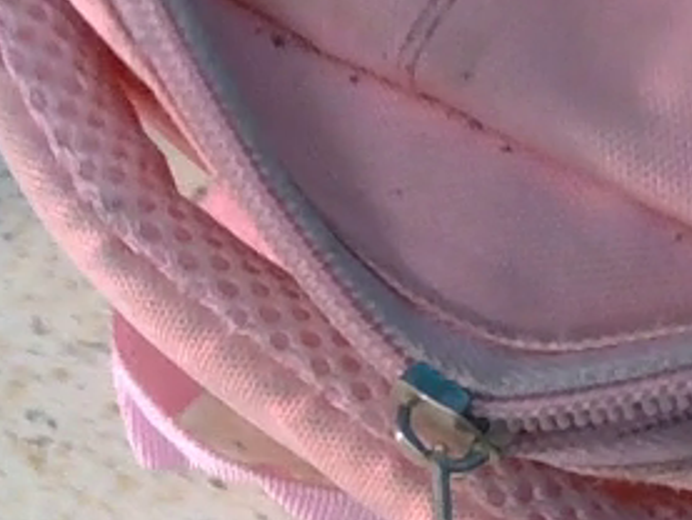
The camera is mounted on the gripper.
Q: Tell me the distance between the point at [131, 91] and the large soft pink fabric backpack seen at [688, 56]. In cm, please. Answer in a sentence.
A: The distance is about 6.7 centimeters.
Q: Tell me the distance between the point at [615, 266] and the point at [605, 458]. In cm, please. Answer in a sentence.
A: The distance is about 2.3 centimeters.
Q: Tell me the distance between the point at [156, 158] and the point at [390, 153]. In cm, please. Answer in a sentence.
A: The distance is about 2.8 centimeters.
